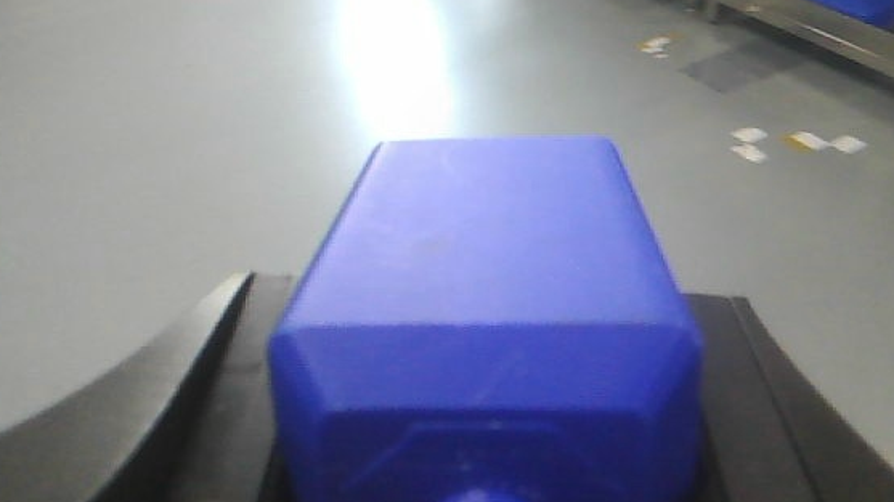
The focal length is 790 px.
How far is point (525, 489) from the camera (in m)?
0.07
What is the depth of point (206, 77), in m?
2.30
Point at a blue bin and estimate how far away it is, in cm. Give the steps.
Position in the image: (483, 350)
Opposite edges: (270, 364), (698, 364)
Size in pixels = 698 - 270 = 428 px
Actual size ≈ 4.2 cm
Depth = focal length × actual size / size in pixels = 790 × 4.2 / 428 = 7.8 cm
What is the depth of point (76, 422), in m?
0.08
